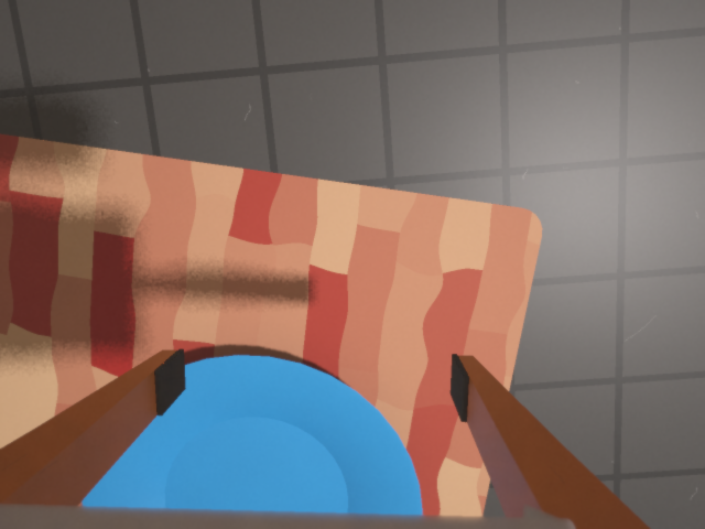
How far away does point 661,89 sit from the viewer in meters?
0.22

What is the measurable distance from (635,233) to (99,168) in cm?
24.5

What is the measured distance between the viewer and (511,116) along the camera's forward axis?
0.22m

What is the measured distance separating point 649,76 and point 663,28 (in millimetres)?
20

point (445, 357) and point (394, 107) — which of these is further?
point (445, 357)

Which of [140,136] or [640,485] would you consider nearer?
[140,136]

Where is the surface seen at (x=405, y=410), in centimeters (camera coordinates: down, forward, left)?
(7.2, 24.5, -2.6)

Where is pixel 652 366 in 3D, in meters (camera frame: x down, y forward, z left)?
(0.049, 0.240, -0.145)

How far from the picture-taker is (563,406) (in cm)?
24.5

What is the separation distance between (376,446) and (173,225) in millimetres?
140

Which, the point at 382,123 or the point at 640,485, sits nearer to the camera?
the point at 382,123

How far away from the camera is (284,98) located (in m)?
0.22

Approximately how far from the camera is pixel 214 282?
0.23 m

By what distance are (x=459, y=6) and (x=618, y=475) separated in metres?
0.24

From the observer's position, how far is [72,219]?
0.23m

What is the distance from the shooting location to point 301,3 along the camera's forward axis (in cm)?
21.2

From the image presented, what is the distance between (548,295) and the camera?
0.23m
